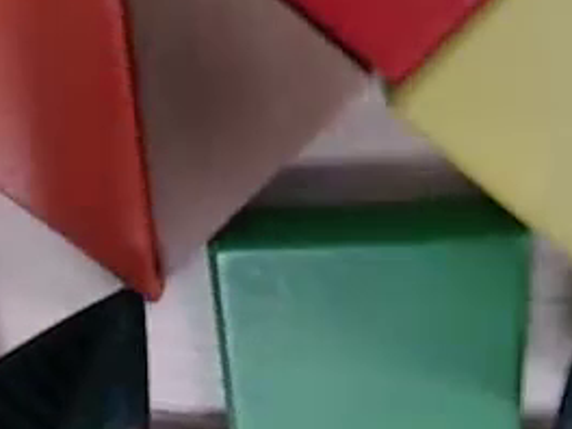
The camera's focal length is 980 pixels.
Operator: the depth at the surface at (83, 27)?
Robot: Approx. 10.7 centimeters.
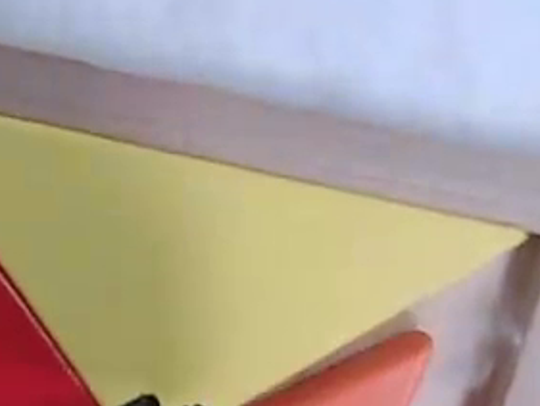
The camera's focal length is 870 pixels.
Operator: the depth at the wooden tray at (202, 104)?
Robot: Approx. 13.3 centimeters.
